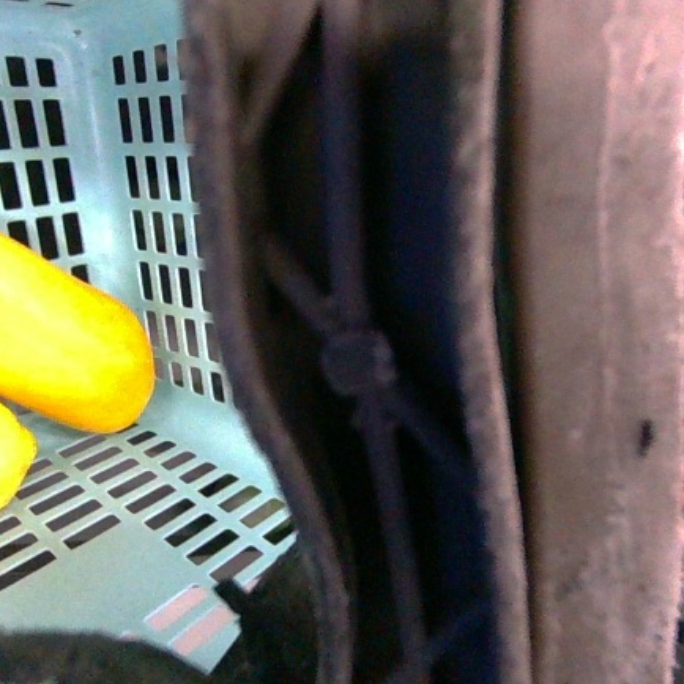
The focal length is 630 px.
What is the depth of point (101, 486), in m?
0.289
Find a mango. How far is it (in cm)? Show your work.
Location: (29, 330)
Endpoints: (4, 398), (74, 278)
Span in pixels = √((74 − 4)² + (398 − 278)²) = 139 px
Real span ≈ 5.9 cm
Distance from the camera = focal length × real span ÷ span in pixels = 630 × 5.9 ÷ 139 = 26.7 cm
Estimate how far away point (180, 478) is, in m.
0.301
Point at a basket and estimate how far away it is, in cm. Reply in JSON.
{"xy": [18, 98], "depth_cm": 28.2}
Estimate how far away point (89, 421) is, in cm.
29.4
